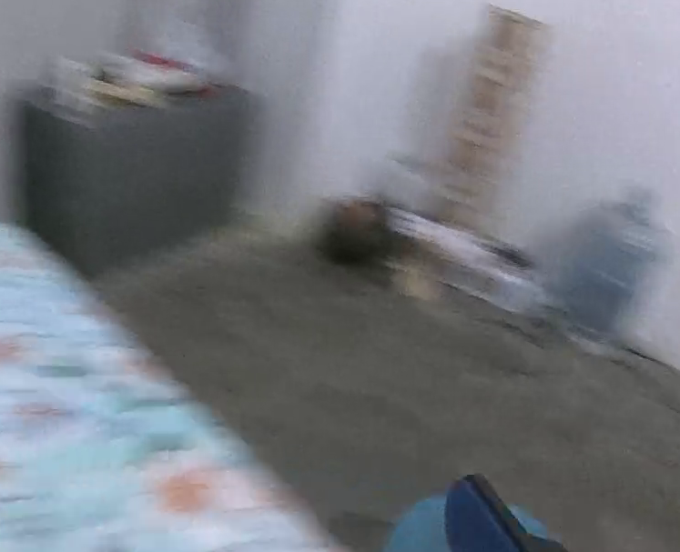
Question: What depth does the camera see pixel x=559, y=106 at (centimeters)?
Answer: approximately 157.4 cm

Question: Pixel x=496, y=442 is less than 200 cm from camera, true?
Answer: yes

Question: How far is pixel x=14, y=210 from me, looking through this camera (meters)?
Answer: approximately 1.226 m

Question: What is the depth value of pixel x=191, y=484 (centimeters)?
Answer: approximately 28.6 cm

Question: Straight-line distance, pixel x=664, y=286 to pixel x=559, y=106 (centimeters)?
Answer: approximately 62.3 cm

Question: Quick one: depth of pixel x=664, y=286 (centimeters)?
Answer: approximately 153.9 cm

